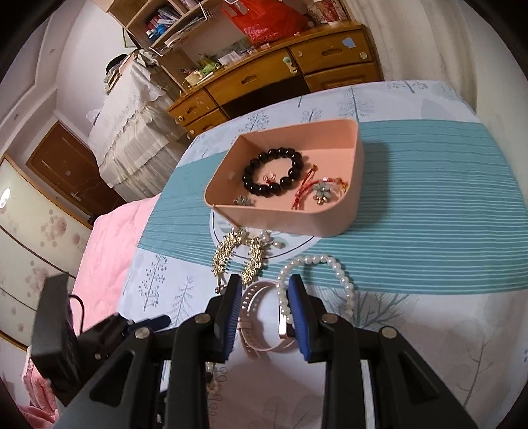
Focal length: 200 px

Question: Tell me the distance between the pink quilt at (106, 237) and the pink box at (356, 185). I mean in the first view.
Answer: 1.398m.

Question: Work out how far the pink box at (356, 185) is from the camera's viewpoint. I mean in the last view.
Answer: 0.171m.

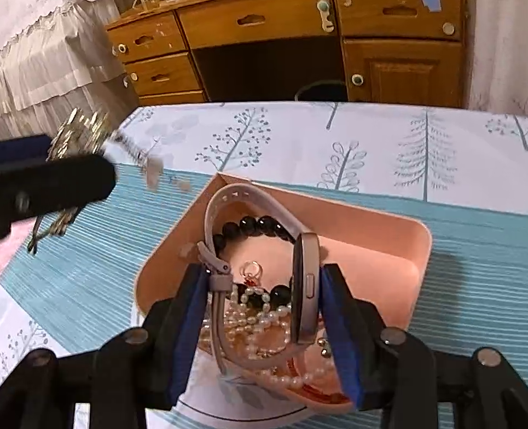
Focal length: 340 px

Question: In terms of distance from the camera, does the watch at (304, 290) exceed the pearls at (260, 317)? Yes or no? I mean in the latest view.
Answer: No.

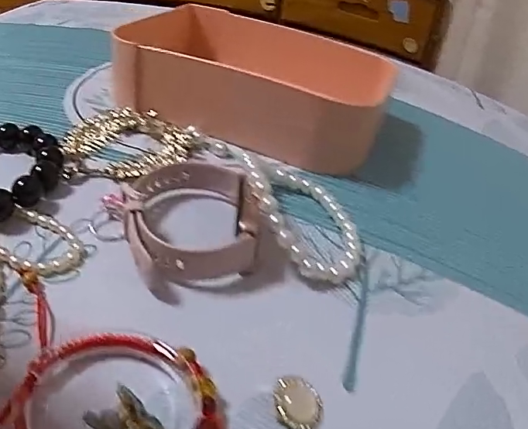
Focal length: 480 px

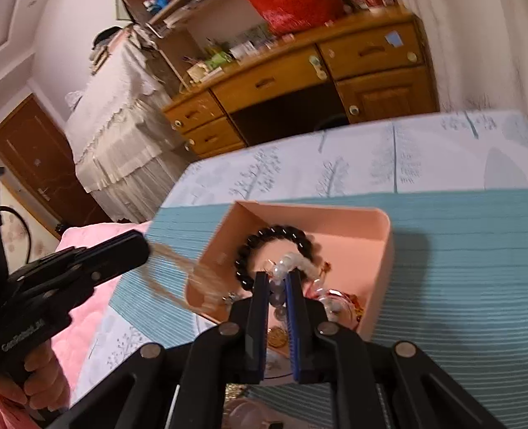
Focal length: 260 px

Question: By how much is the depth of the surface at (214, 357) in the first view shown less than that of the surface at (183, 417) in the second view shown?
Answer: 0.127m.

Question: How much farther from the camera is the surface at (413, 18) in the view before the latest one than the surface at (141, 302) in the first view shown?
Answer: 0.663m.

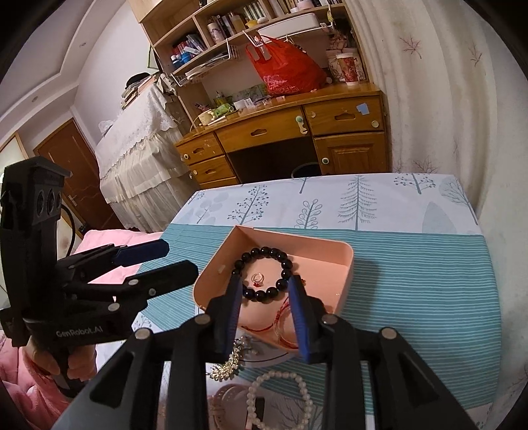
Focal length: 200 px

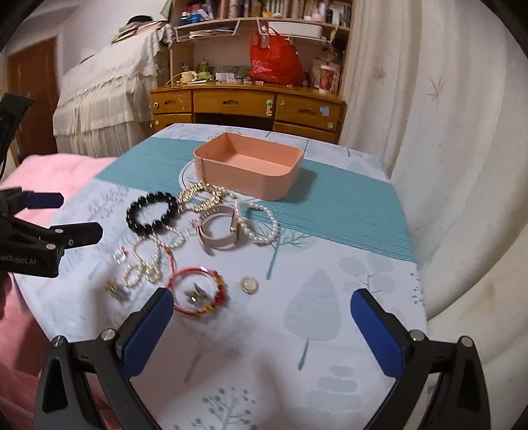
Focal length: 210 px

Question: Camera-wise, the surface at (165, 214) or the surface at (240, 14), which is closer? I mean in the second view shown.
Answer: The surface at (165, 214).

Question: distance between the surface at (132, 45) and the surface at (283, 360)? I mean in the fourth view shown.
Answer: 1.523m.

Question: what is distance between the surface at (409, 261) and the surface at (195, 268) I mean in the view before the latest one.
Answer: 0.238m.

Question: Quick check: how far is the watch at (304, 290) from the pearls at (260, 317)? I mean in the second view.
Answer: 0.117m.

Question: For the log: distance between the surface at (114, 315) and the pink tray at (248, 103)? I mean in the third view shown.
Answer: 0.147m.

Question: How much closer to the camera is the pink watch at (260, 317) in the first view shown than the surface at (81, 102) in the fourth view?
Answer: 1.294m.

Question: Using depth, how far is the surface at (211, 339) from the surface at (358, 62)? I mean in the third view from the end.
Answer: 0.880m.

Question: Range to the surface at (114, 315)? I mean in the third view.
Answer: 0.163m.

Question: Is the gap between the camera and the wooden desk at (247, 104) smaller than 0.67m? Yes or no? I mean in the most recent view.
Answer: No.

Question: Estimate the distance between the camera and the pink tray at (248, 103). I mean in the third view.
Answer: 0.260m.

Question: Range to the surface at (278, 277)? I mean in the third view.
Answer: 0.195m.

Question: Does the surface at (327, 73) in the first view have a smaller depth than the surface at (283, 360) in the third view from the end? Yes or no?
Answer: No.

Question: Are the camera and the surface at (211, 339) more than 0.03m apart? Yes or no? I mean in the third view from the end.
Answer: Yes.

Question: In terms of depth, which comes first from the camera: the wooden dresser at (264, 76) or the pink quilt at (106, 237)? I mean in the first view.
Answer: The wooden dresser.

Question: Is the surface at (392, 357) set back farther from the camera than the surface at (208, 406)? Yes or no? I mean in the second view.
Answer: No.

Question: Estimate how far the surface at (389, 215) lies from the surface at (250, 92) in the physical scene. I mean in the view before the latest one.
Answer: 1.378m.

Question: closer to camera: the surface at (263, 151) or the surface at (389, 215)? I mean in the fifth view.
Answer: The surface at (389, 215).

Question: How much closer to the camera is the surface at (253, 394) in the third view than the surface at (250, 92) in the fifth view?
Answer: 1.064m.

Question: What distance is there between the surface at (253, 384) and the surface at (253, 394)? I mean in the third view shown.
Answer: 0.004m.

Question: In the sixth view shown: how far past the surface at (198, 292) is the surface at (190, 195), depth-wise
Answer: 0.129m.

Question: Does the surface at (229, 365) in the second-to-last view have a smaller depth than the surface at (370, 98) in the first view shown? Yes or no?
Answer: Yes.

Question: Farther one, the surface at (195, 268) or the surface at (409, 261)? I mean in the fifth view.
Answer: The surface at (409, 261).

